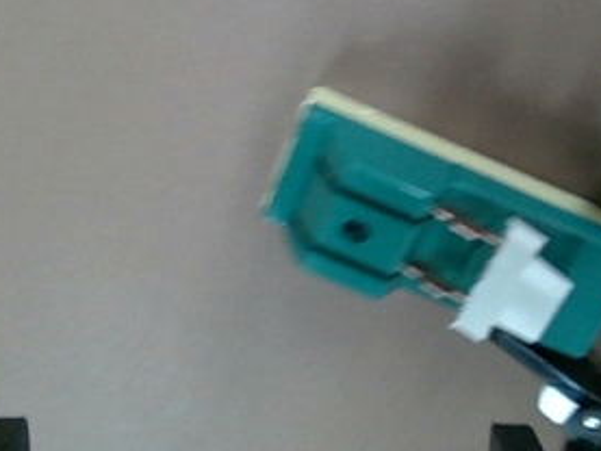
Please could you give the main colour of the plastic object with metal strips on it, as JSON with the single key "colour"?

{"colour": "teal"}

Tell me the distance from the viewpoint to pixel x=22, y=122. I need it in cm. Leave out the unit.

31.3

Give me the depth of the spot near x=445, y=237. I need it in cm. Leave out the unit.

26.8

Estimate how far from the lens pixel x=526, y=139 is. I need it in cm. Leave out the unit.

28.1

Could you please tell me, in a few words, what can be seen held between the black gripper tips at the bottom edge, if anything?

Nothing that can be seen

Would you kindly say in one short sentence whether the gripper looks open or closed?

The gripper looks open.

